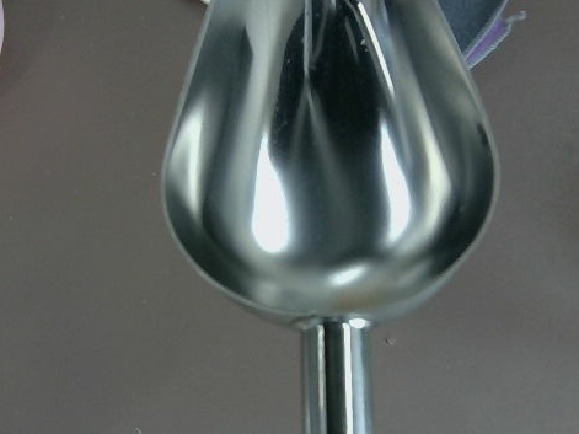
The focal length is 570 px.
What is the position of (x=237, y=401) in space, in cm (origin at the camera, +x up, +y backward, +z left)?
(-13.5, -41.2, 3.8)

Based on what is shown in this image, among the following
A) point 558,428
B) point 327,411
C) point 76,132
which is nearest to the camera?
point 327,411

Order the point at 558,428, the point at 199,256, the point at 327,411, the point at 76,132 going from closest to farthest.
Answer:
the point at 327,411 < the point at 199,256 < the point at 558,428 < the point at 76,132

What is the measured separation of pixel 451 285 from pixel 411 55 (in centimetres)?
31.2

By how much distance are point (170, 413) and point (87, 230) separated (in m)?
0.153

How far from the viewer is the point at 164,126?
455 mm

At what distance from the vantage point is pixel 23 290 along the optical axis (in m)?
0.431

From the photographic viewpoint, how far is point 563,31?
18.29 inches

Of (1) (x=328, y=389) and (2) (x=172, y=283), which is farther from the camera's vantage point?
(2) (x=172, y=283)

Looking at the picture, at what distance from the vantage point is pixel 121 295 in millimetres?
429

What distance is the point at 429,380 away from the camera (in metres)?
0.412

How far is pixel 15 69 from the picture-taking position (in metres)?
0.467

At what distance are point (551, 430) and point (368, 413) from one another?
1.169 feet

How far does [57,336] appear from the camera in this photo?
42.4 cm

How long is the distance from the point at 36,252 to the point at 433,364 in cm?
31.2

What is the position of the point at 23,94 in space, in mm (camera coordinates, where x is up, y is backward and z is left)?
(99, -463, 214)

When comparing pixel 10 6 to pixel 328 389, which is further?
pixel 10 6

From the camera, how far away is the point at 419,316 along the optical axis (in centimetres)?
42.1

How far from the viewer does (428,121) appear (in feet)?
0.451

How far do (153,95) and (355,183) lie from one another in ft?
1.190

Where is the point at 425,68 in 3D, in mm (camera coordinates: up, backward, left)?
(37, -142, -34)

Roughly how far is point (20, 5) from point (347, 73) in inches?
17.23

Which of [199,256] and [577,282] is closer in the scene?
[199,256]
